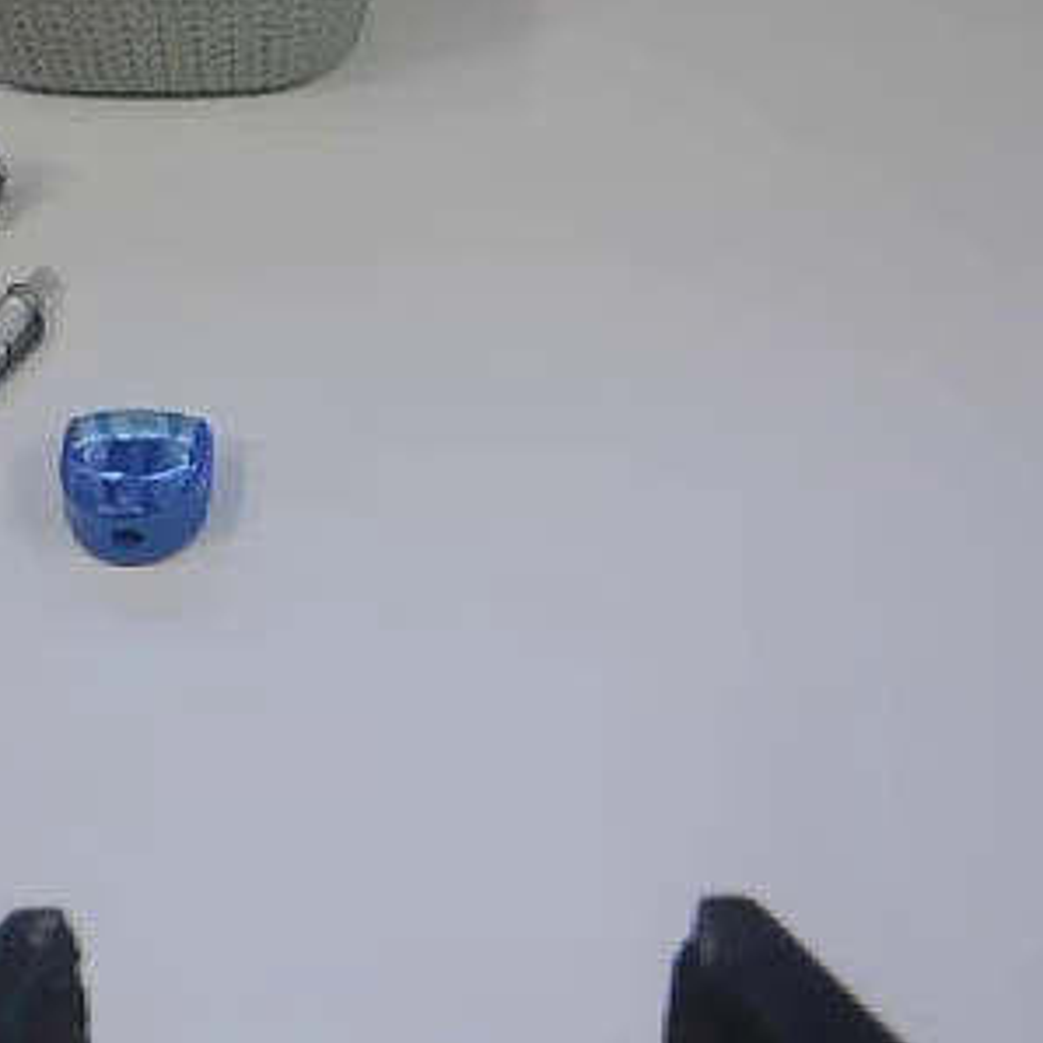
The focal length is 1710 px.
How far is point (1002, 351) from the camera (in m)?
0.468
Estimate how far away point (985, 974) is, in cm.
35.7
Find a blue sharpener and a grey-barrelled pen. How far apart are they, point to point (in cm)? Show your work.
Blue sharpener: pixel (134, 463), depth ≈ 42.6 cm
Grey-barrelled pen: pixel (8, 334), depth ≈ 46.3 cm
Gap across the image ≈ 5.4 cm
Depth gap = 46.3 - 42.6 = 3.7 cm
Straight-line distance = √(gap across the image² + depth gap²) = √(5.4² + 3.7²) = 6.5 cm
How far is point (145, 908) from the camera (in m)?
0.366
